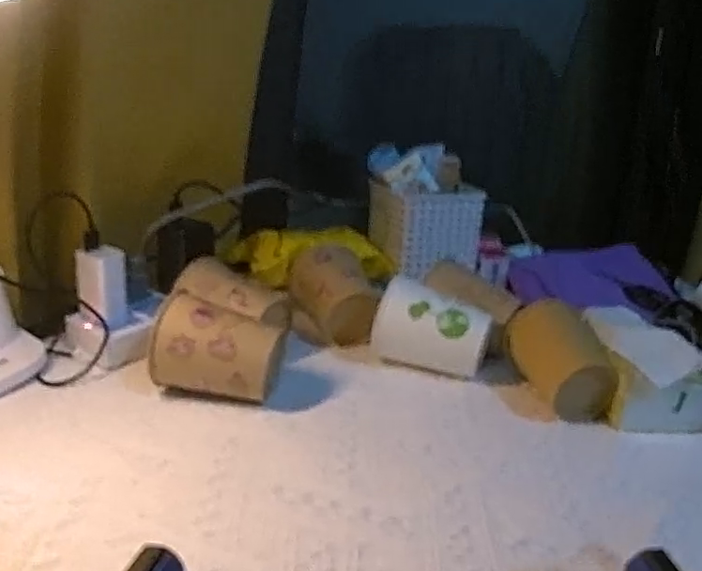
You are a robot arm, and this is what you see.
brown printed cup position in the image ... (217, 354)
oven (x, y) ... Not in view
